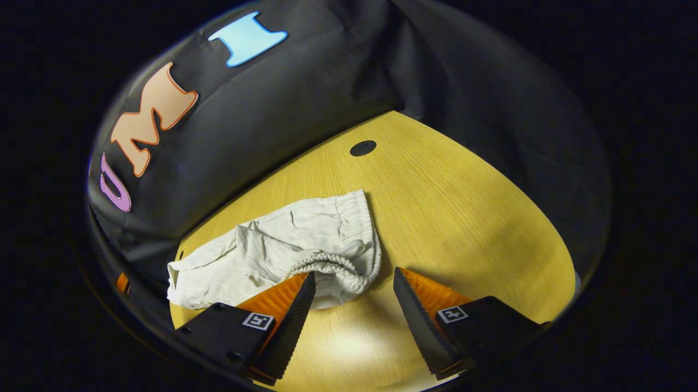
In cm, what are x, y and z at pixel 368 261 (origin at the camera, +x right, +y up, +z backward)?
(1.7, -6.5, -15.5)

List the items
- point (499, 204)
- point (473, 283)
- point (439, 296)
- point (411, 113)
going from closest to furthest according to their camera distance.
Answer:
1. point (439, 296)
2. point (473, 283)
3. point (499, 204)
4. point (411, 113)

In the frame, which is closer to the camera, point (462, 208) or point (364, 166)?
point (462, 208)

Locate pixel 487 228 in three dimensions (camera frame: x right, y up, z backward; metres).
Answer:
(0.135, -0.032, -0.132)

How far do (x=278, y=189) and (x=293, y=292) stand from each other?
272 millimetres

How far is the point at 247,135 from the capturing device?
0.308m

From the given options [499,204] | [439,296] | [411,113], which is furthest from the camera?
[411,113]

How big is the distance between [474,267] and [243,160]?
473 mm

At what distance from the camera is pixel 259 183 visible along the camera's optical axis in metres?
0.410

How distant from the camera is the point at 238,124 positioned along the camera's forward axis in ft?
0.918

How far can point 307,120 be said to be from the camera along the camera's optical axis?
33.0 cm

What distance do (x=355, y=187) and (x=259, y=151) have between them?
26.8 centimetres

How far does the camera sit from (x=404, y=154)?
245 mm

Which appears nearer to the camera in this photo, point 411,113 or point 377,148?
point 377,148

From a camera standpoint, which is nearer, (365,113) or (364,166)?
(364,166)

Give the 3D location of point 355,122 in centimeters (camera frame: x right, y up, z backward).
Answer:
(1.2, 20.7, -37.3)

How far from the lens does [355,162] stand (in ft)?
0.927

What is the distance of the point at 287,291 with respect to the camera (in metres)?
0.103

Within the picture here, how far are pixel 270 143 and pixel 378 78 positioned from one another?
0.292m

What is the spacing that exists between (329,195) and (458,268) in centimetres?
19.9

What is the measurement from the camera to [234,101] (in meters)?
0.236

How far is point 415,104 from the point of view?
33.5cm

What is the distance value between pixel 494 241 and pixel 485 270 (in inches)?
1.34
